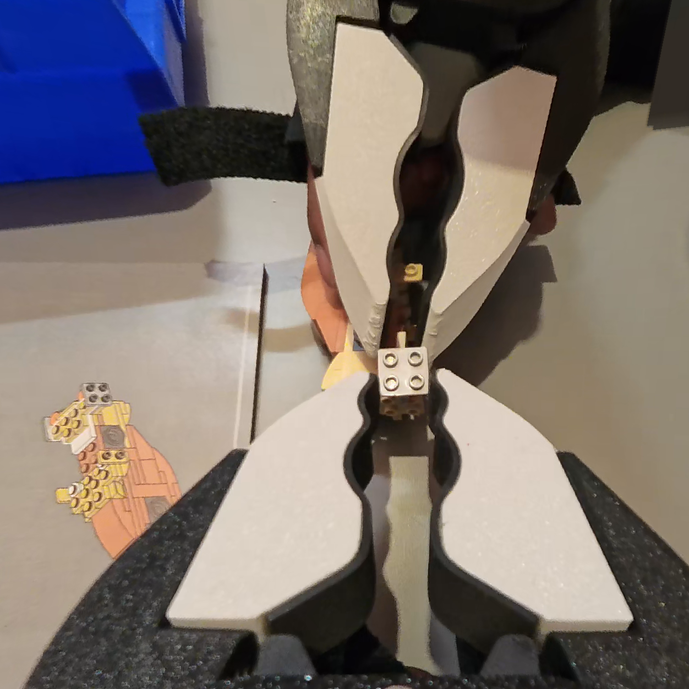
Guess how far the open instruction booklet near (x=64, y=399) is from the lens. In m, please. Somewhere near 0.189m.
Along the viewing direction, how far away is the point at (x=470, y=302)? In m, please. Its depth is about 0.143m.
Straight-line distance, the open instruction booklet near (x=64, y=399) to the table near (x=648, y=399)? In m, please. About 0.240m.
